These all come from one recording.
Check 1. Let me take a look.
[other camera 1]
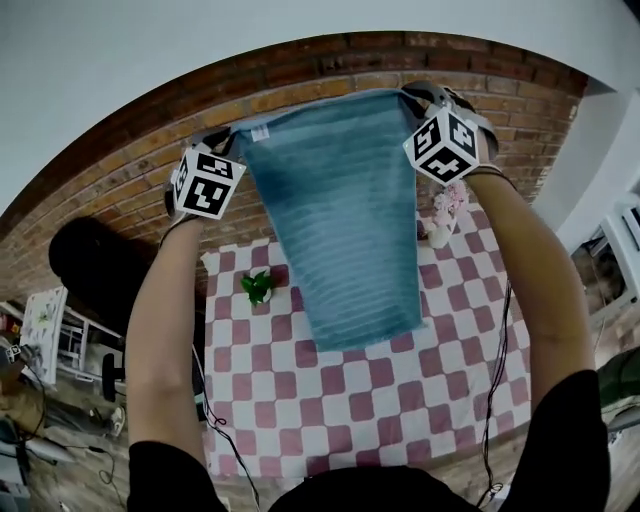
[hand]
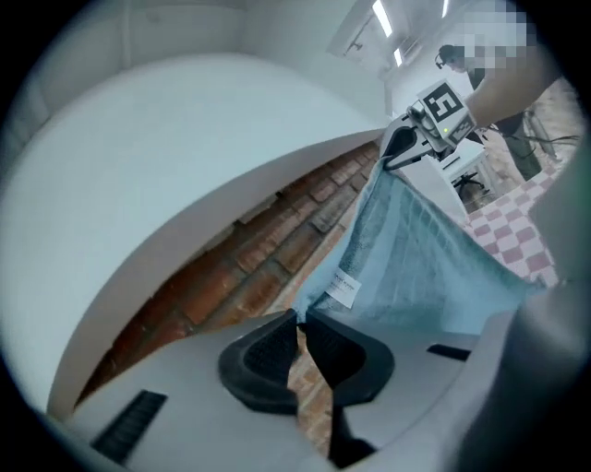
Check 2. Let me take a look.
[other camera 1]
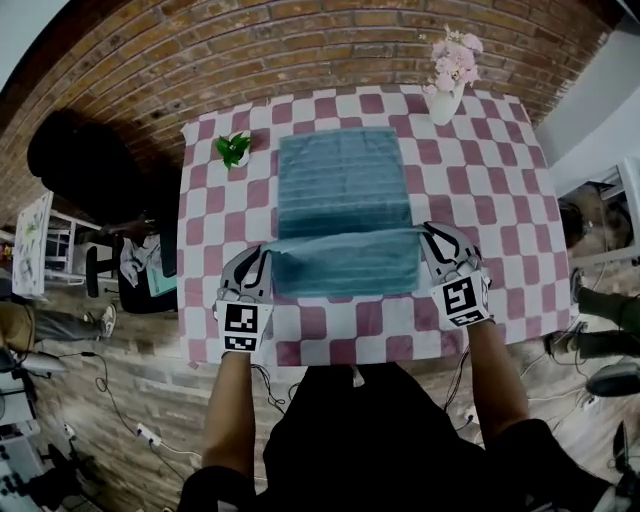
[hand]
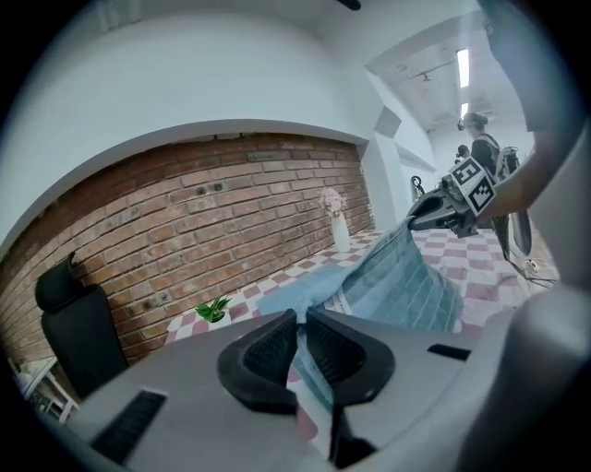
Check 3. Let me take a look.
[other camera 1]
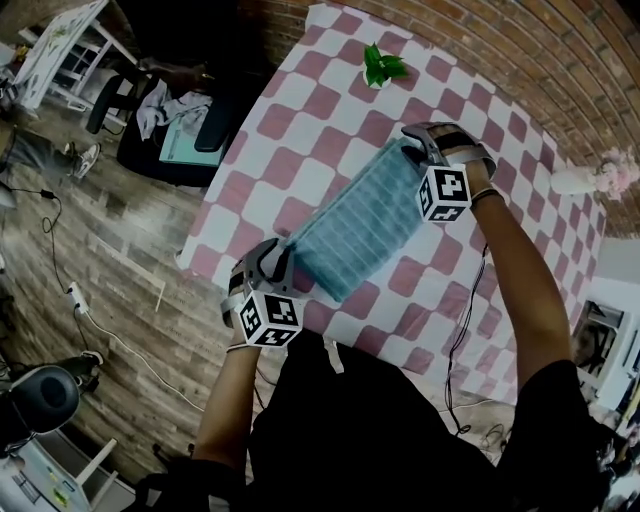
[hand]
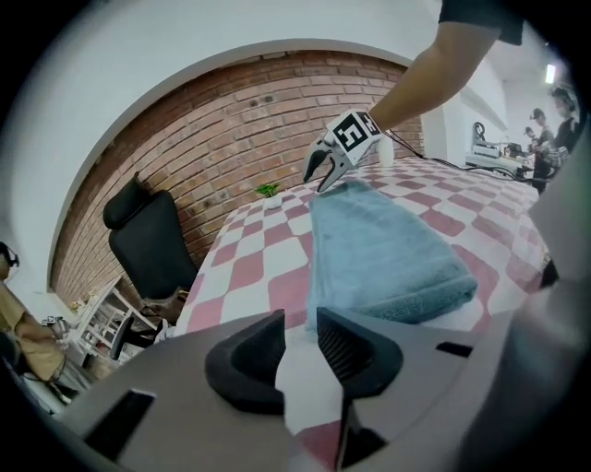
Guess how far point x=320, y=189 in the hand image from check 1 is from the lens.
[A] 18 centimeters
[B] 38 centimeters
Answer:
[B]
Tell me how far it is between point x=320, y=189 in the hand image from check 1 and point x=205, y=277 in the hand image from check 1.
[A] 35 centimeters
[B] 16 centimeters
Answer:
[A]
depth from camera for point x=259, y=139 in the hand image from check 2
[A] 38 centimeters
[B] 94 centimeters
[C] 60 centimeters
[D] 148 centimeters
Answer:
[C]
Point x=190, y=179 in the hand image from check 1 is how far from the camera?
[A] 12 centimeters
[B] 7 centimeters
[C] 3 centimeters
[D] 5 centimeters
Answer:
[A]
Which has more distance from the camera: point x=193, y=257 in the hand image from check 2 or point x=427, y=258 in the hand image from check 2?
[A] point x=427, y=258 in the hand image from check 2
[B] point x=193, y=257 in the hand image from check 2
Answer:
[B]
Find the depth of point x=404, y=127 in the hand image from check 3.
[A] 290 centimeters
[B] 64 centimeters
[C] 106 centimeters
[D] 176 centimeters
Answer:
[B]
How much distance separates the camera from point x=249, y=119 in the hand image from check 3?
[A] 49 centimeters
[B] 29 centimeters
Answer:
[A]
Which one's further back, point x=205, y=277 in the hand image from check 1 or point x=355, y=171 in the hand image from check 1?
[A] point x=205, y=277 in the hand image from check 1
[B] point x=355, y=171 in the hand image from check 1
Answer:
[B]
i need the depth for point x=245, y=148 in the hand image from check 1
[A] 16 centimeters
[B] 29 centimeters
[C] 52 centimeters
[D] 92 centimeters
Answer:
[A]
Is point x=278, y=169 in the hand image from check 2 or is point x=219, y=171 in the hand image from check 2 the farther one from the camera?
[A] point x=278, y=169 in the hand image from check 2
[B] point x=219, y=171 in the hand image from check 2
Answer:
[A]
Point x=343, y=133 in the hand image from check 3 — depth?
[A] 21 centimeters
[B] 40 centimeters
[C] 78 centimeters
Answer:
[A]
